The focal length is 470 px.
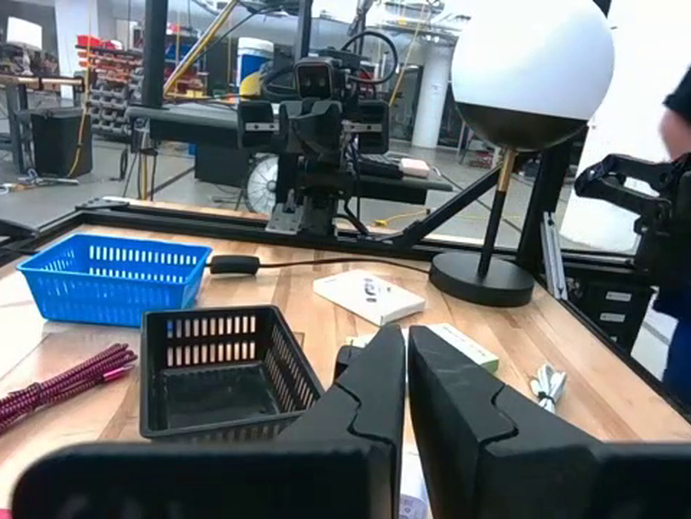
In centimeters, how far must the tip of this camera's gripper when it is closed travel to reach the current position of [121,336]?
41.6

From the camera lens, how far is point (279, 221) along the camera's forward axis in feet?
2.438

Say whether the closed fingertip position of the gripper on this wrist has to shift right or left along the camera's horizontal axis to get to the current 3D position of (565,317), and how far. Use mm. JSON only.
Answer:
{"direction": "right", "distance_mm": 279}

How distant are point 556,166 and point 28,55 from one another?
396.9 centimetres

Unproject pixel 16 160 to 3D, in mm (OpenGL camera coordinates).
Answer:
(-2167, 650, -3139)

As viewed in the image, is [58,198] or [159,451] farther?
[58,198]

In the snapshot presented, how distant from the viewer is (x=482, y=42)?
59.9 centimetres

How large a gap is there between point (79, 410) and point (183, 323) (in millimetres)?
96

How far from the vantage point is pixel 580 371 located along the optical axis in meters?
0.497

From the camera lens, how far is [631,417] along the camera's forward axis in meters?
0.432

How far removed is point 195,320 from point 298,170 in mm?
369

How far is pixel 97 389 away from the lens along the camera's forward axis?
37.0 cm

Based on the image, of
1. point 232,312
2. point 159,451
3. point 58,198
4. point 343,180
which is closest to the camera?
point 159,451

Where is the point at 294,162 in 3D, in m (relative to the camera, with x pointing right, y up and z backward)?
(-0.078, 0.149, -0.721)

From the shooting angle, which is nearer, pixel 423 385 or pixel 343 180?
pixel 423 385

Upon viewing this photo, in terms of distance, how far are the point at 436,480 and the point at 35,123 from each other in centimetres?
385.0

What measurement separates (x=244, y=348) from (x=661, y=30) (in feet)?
11.249

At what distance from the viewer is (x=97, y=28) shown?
3.611 metres

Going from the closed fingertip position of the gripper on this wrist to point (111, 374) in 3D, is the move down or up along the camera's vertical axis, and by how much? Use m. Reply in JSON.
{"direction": "down", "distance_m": 0.071}

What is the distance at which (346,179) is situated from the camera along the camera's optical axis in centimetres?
71.4

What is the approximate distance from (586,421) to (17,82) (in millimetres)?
4079

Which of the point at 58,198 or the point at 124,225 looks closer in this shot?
the point at 124,225

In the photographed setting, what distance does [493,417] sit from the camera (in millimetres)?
63

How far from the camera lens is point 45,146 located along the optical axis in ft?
10.616

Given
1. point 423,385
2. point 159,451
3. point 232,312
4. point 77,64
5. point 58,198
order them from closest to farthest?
point 159,451, point 423,385, point 232,312, point 58,198, point 77,64

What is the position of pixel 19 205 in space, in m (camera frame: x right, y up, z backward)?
(-1.753, 0.290, -2.560)

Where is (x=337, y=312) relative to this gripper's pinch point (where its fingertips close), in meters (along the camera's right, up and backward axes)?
(-0.023, -0.043, -0.448)
